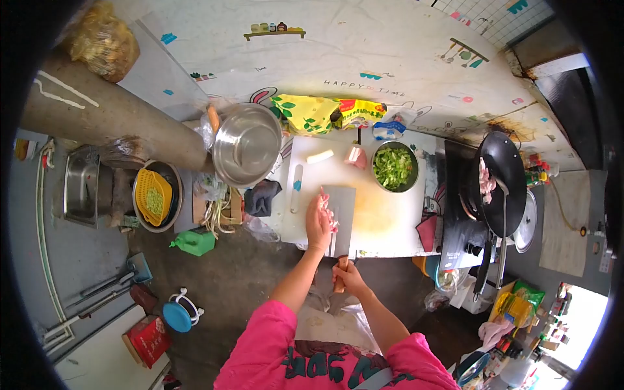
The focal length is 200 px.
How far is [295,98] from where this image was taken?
15.52 inches

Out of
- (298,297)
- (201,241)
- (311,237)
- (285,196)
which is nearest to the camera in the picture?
(298,297)

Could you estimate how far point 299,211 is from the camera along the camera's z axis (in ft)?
1.929

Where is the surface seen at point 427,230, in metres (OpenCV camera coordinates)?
(0.367, 0.080, 0.579)

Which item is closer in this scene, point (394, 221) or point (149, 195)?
point (394, 221)

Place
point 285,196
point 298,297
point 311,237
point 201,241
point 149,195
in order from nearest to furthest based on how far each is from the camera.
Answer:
point 298,297
point 311,237
point 285,196
point 149,195
point 201,241

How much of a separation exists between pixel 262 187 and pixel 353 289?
1.260ft

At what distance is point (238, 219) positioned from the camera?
1.021m

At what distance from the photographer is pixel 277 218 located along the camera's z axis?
0.588m

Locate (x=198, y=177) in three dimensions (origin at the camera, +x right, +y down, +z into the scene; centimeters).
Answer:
(-67.5, -16.4, 101.6)

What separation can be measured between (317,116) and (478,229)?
2.143 ft

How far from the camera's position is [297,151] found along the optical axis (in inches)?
22.53

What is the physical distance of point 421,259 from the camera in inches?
43.21

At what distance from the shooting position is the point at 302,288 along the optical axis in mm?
410

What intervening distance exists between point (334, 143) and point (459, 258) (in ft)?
1.886

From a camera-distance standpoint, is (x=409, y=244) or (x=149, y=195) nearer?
(x=409, y=244)

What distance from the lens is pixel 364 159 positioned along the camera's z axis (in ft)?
1.856

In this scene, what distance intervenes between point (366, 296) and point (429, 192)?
1.335 ft

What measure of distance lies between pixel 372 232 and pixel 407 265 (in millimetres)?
889

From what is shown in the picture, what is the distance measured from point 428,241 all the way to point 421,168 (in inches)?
9.56

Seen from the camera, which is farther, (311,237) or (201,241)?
(201,241)

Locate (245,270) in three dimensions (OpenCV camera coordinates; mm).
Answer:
(-467, 431, 1242)

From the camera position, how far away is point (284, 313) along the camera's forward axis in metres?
0.327
